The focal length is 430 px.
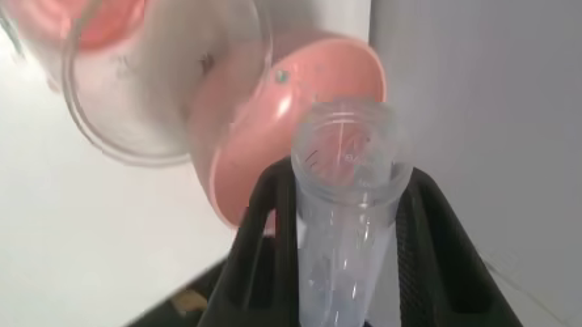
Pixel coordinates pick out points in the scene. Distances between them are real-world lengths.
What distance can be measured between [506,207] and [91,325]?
37.1 cm

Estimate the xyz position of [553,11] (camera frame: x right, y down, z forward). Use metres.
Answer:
(0.154, -0.089, 0.249)

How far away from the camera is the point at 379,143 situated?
12.0 cm

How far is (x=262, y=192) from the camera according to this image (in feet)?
0.374

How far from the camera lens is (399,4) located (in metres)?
0.343

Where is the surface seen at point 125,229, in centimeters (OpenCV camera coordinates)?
(-12.6, 5.1, 32.6)

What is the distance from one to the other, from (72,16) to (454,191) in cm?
33.7

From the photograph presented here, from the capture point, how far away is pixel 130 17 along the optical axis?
0.790 feet

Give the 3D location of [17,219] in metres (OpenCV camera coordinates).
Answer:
(-0.168, 0.035, 0.265)

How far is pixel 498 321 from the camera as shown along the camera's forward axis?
2.85 inches

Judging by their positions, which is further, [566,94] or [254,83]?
[566,94]

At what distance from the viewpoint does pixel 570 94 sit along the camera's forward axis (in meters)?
0.264

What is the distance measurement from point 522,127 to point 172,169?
0.260 m

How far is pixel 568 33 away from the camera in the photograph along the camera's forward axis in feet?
0.814

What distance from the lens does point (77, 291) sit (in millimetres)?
330

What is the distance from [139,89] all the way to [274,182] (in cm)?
18.3

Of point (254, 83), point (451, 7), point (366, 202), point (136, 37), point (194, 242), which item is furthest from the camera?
point (194, 242)

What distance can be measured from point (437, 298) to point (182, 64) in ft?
0.787

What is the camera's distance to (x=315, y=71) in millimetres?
331

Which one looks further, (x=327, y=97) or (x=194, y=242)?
(x=194, y=242)

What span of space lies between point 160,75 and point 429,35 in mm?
203

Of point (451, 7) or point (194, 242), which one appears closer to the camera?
point (451, 7)

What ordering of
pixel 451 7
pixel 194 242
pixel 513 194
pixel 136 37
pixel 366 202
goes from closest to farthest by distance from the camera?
pixel 366 202 → pixel 136 37 → pixel 451 7 → pixel 513 194 → pixel 194 242
